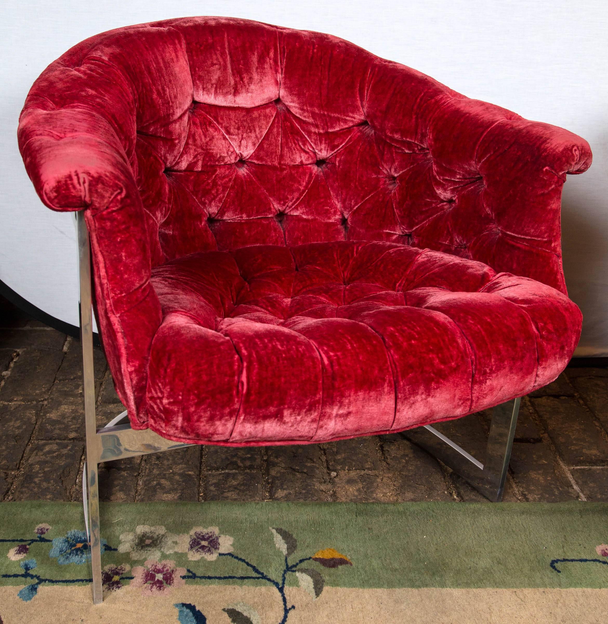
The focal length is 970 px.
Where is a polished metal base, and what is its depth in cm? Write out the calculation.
Position in the image: (151, 442)
Endpoints: (85, 417), (509, 457)
Span in the image = √((509 − 85)² + (457 − 417)²) = 426 px
Physical span ≈ 57.5 cm
Distance = focal length × physical span ÷ span in the image = 970 × 57.5 ÷ 426 = 130.9 cm
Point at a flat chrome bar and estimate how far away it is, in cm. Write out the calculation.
Position in the image: (88, 404)
Endpoints: (82, 213), (98, 603)
Span in the image = √((98 − 82)² + (603 − 213)²) = 390 px
Physical span ≈ 50.0 cm
Distance = focal length × physical span ÷ span in the image = 970 × 50.0 ÷ 390 = 124.4 cm
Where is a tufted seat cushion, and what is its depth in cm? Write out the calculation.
Position in the image: (343, 341)
Endpoints: (153, 354), (580, 323)
Span in the image = √((580 − 153)² + (354 − 323)²) = 428 px
Physical span ≈ 53.7 cm
Distance = focal length × physical span ÷ span in the image = 970 × 53.7 ÷ 428 = 121.7 cm
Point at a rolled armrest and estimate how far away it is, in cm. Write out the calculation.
Position in the image: (113, 227)
Endpoints: (60, 110), (143, 424)
Span in the image = √((143 − 60)² + (424 − 110)²) = 325 px
Physical span ≈ 38.7 cm
Distance = focal length × physical span ÷ span in the image = 970 × 38.7 ÷ 325 = 115.5 cm
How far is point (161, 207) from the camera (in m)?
1.508
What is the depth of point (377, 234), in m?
1.645
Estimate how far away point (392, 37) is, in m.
1.771
